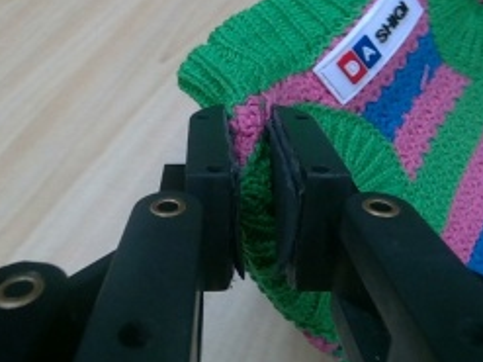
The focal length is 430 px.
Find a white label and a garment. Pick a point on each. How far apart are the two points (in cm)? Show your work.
White label: at (364, 49), depth ≈ 12.1 cm
Garment: at (466, 98), depth ≈ 14.0 cm
Difference in the image plane ≈ 4.2 cm
Depth difference = 14.0 − 12.1 = 1.9 cm
Total distance = √(difference in the image plane² + depth difference²) = √(4.2² + 1.9²) = 4.6 cm
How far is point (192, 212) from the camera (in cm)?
7.1
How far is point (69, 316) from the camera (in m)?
0.060
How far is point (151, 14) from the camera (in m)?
0.245
